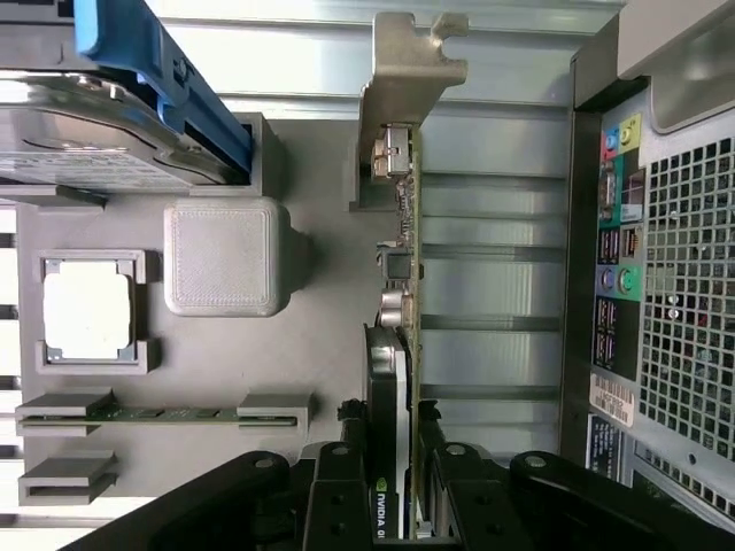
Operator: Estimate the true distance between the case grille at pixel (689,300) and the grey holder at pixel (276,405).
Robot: 18.9 centimetres
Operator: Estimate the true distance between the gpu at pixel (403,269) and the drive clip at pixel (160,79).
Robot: 8.5 centimetres
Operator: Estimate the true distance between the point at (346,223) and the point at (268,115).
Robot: 7.5 centimetres
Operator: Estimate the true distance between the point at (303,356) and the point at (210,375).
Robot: 5.2 centimetres
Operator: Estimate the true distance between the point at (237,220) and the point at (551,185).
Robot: 20.3 centimetres
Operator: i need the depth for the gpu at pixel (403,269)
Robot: 14.6 centimetres
